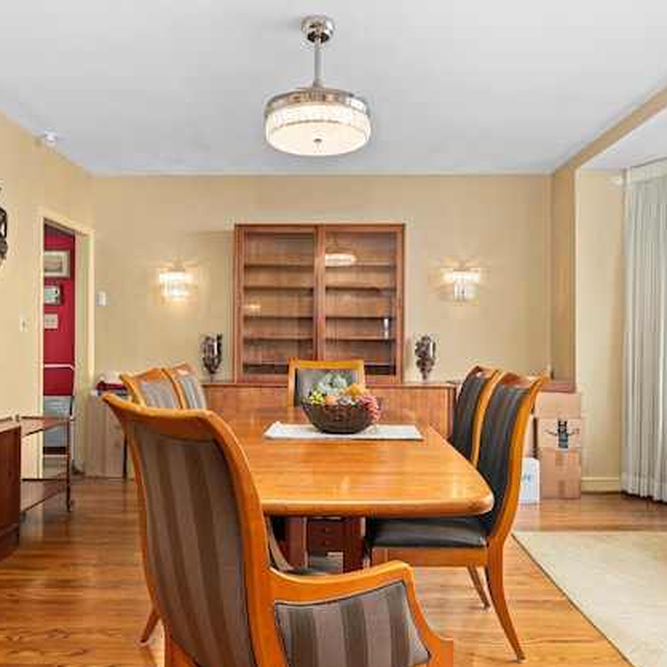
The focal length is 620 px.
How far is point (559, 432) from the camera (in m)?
4.62
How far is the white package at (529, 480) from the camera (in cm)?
444.5
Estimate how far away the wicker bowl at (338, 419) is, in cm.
242.8
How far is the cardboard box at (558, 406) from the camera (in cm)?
463.7
